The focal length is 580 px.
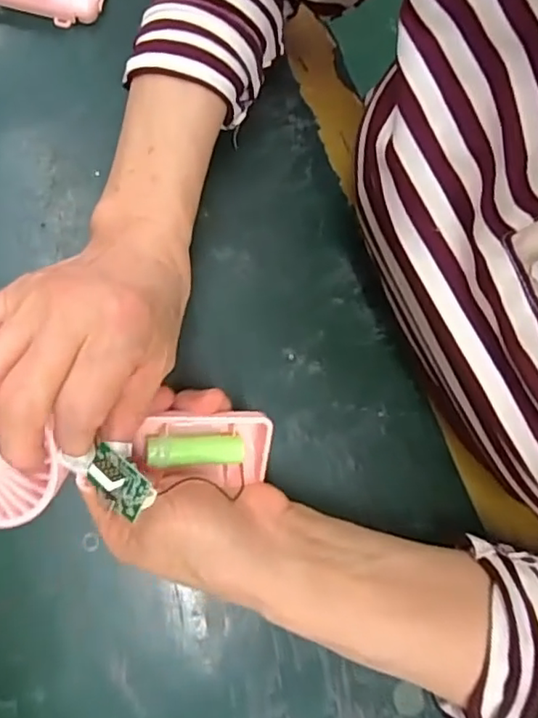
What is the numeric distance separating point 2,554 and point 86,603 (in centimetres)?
5.3

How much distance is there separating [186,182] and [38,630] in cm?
25.1

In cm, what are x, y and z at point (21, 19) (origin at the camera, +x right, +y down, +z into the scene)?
(-17.3, -24.1, 34.3)

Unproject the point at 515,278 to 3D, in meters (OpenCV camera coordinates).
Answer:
(0.095, -0.039, 0.261)

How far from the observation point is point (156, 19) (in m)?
0.277

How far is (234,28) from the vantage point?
27.7cm

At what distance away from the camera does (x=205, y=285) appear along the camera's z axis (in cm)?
35.4

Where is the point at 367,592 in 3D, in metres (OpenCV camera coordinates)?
(0.036, 0.096, 0.300)

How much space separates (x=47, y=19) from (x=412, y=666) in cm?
42.3

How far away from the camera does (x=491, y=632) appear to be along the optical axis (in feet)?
1.028

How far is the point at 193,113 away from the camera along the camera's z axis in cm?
27.5

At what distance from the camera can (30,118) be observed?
1.116 ft

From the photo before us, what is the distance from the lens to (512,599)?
327 millimetres

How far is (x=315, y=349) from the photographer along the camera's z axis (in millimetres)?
374

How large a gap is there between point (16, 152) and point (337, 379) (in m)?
0.250

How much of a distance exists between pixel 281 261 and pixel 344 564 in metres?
0.172

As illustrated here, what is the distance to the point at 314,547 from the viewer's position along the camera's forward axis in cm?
29.9

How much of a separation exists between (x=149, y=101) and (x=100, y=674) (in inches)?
11.93
